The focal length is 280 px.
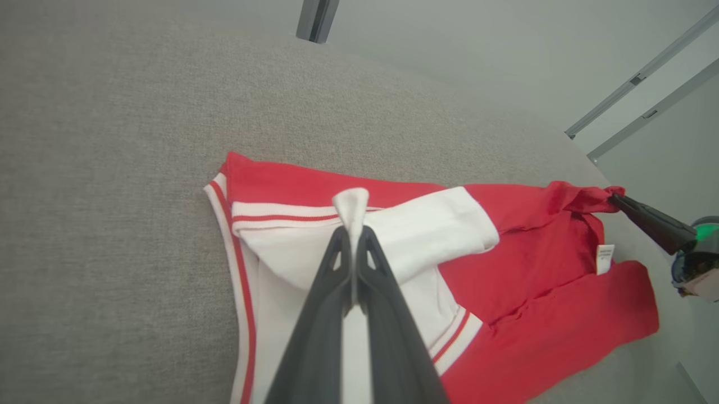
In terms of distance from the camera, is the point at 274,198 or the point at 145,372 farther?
the point at 274,198

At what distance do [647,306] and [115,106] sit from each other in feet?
1.68

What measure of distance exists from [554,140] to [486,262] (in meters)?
0.41

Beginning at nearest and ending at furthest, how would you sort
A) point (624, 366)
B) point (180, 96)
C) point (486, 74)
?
point (180, 96) < point (624, 366) < point (486, 74)

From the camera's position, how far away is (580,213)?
30.8 cm

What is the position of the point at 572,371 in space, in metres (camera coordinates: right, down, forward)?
(0.166, 0.121, 0.206)

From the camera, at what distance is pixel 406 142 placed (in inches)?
10.86

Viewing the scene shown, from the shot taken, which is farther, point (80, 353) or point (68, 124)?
point (68, 124)

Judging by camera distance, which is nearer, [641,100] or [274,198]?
[274,198]

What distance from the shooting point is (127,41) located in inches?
8.49

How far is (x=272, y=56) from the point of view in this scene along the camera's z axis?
0.28m

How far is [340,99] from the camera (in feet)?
0.91

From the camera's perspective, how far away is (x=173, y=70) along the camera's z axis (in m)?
0.21

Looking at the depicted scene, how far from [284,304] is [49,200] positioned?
0.425 ft

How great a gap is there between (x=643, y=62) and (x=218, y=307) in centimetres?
127.4

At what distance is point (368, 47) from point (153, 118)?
597mm

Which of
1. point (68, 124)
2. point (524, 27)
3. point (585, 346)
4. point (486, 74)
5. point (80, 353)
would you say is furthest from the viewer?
point (486, 74)

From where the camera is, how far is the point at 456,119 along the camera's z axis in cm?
35.8

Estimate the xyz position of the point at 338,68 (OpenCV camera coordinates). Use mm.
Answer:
(-23, -173, 323)

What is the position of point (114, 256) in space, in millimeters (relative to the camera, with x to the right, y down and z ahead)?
(-119, 20, 132)

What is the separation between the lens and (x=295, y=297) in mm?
148

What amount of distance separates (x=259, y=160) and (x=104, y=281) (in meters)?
0.11

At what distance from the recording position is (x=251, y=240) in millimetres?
150
